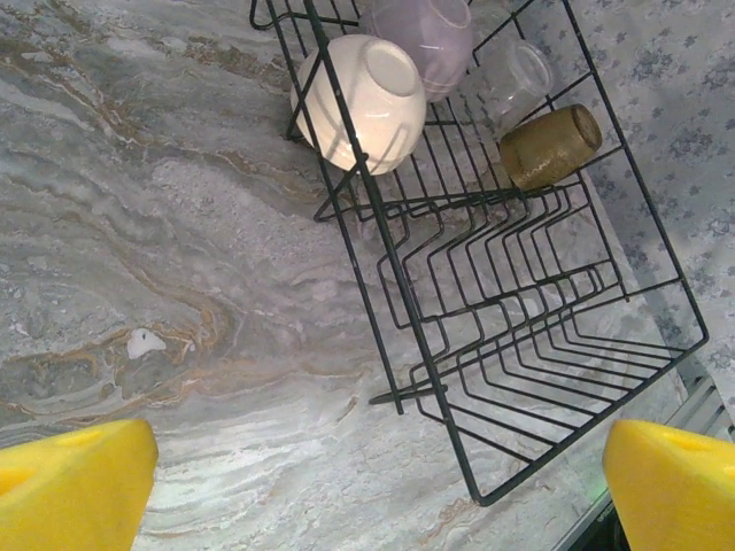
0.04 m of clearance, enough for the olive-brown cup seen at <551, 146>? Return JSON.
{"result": false}

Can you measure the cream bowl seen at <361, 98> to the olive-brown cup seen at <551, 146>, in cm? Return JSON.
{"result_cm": 21.6}

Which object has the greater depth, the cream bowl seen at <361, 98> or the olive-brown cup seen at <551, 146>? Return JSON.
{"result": "olive-brown cup"}

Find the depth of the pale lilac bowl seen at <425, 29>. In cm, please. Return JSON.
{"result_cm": 38.5}

